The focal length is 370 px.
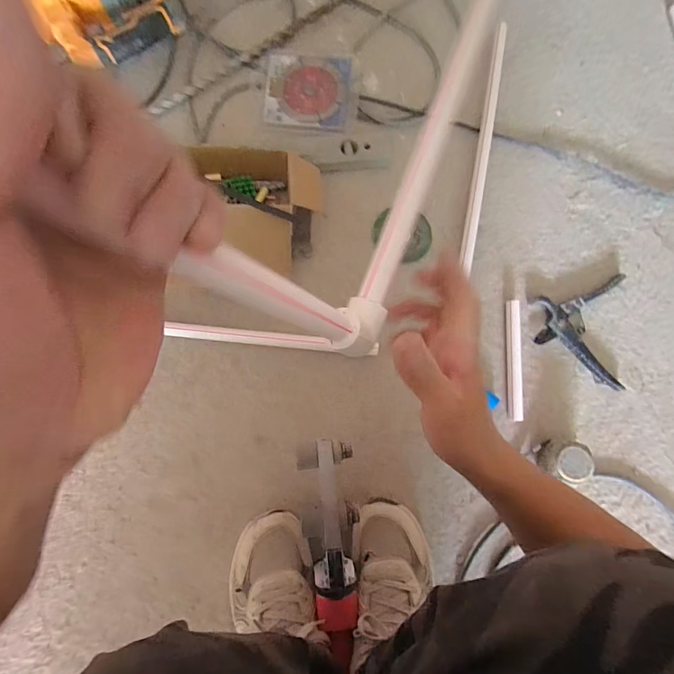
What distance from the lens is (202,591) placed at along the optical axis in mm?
500

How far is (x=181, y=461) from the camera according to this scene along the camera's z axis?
1.758 ft

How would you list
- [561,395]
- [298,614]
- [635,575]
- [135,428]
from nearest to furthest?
[635,575] → [298,614] → [135,428] → [561,395]

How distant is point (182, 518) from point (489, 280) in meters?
0.580

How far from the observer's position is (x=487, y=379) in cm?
58.6

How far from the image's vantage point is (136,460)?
526 millimetres

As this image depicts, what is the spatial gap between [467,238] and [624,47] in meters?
0.477

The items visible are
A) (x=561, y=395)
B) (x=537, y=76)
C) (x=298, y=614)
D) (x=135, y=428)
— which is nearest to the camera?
(x=298, y=614)

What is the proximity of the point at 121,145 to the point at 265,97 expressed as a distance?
1.959ft

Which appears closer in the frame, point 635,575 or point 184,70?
point 635,575

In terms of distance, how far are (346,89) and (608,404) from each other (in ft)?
2.137

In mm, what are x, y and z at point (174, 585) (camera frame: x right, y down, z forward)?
(-220, 337, 506)

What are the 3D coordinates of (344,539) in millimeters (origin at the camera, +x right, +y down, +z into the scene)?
(10, 279, 515)

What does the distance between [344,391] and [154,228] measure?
0.462 meters

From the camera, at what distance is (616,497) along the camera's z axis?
0.565 m

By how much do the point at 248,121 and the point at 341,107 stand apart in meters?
0.150

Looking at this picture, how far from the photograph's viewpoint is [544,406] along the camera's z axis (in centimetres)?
58.2

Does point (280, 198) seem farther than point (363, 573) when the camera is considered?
Yes

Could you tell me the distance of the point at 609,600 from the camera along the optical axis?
14.9 centimetres

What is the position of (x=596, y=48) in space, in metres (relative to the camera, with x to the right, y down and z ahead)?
(0.458, -0.510, 0.659)

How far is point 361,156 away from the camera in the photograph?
23.27 inches

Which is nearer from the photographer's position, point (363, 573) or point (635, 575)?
point (635, 575)

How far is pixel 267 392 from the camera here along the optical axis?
0.553 m
